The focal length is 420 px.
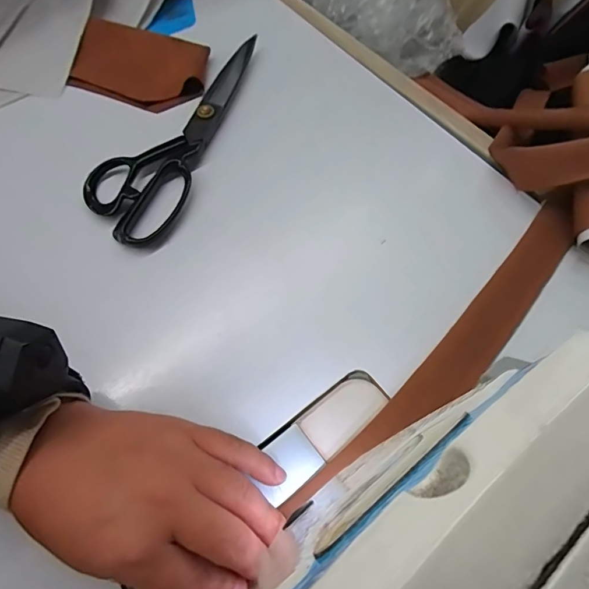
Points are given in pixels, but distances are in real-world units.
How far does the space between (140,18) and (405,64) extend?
0.310 metres

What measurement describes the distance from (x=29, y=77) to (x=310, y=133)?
0.275 m

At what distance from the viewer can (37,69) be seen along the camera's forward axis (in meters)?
0.382

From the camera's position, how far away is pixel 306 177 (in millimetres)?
461

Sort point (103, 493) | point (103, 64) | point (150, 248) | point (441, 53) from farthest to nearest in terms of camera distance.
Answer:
point (441, 53) > point (103, 64) > point (150, 248) > point (103, 493)

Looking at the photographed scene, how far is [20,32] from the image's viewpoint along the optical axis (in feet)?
1.320

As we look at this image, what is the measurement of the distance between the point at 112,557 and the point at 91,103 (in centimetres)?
39.3

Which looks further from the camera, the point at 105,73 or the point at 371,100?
the point at 371,100

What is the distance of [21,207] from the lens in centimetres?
46.8

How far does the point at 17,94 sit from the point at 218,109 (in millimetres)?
193

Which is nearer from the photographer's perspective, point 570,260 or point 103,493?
point 103,493

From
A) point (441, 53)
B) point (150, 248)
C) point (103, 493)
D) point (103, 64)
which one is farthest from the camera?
point (441, 53)

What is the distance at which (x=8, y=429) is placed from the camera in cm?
19.4

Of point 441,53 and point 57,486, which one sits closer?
point 57,486

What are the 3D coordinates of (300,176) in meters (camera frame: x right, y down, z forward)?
(0.006, -0.130, 0.458)

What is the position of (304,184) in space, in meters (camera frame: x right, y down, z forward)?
(0.011, -0.123, 0.466)

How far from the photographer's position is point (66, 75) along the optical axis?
0.395 metres

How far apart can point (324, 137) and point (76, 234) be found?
13.18 inches

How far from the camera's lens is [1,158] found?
1.340ft

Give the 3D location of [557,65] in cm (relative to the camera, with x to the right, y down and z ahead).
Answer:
(30.6, -26.7, 48.9)

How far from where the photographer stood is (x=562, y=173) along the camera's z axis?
0.349 metres

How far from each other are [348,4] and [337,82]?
187mm

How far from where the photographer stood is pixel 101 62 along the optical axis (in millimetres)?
394
